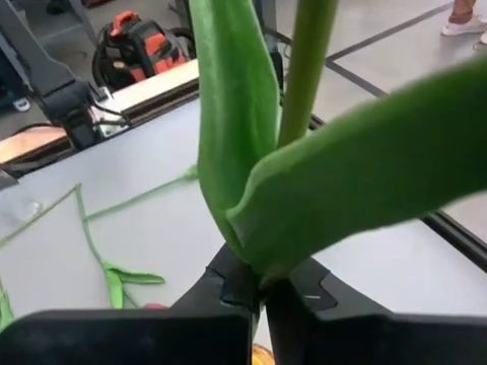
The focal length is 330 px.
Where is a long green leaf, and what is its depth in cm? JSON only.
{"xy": [447, 138], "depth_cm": 4.5}
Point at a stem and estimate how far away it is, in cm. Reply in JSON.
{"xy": [299, 95], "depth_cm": 7.6}
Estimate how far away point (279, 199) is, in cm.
6.6
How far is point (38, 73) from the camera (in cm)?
53.1
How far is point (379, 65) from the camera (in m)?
2.193
